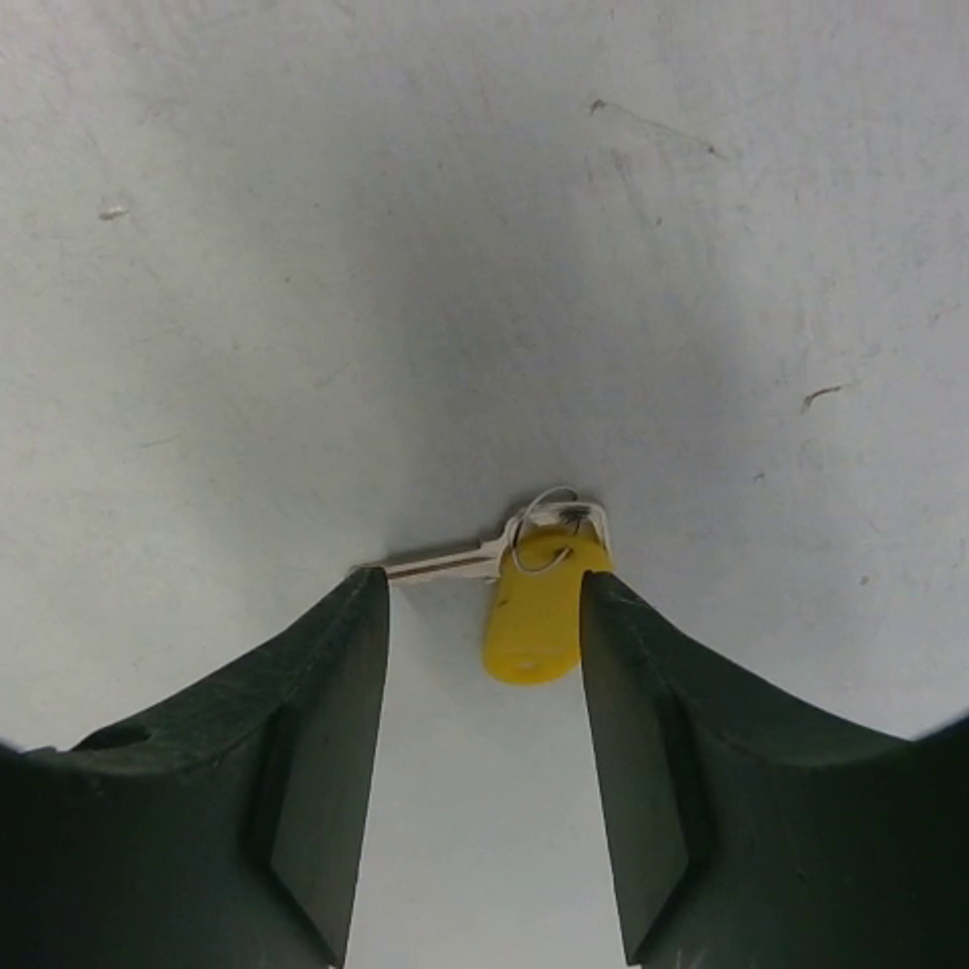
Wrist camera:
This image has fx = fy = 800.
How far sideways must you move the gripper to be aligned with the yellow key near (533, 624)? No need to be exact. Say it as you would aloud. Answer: Right: one centimetre.
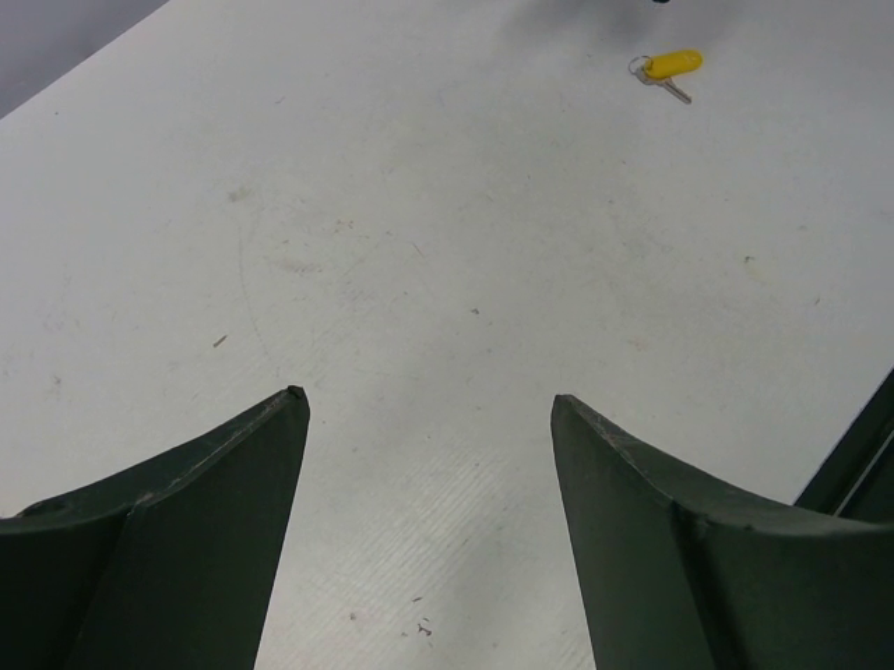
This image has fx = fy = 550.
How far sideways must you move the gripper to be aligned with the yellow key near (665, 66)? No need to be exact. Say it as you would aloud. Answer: Right: eighteen centimetres.
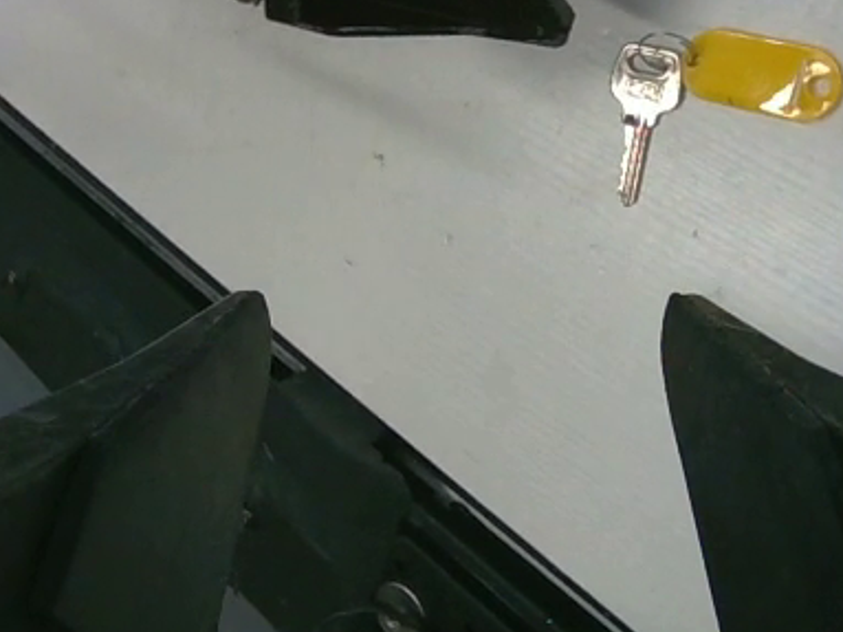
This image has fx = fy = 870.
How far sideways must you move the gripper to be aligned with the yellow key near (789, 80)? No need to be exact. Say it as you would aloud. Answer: Right: nine centimetres.
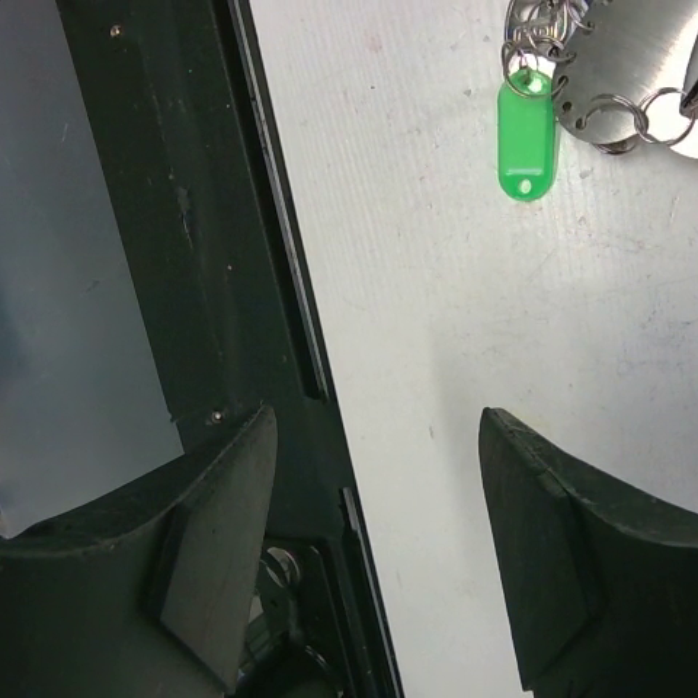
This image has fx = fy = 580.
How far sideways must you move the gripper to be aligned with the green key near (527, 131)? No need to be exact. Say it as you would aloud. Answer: Right: six centimetres.
